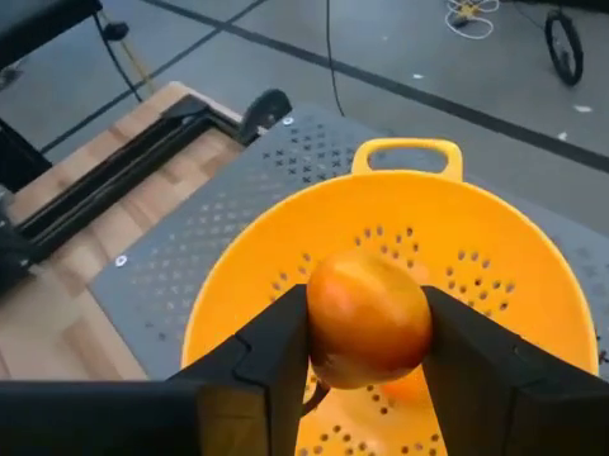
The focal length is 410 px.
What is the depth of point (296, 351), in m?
0.075
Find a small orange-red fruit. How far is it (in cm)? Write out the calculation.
Location: (367, 316)
Opposite edges: (365, 253), (374, 383)
Apparent size = √((374 − 365)² + (383 − 253)²) = 130 px
Physical size ≈ 2.8 cm
Depth = focal length × physical size ÷ apparent size = 410 × 2.8 ÷ 130 = 8.8 cm
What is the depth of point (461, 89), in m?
1.885
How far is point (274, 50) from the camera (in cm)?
248.6
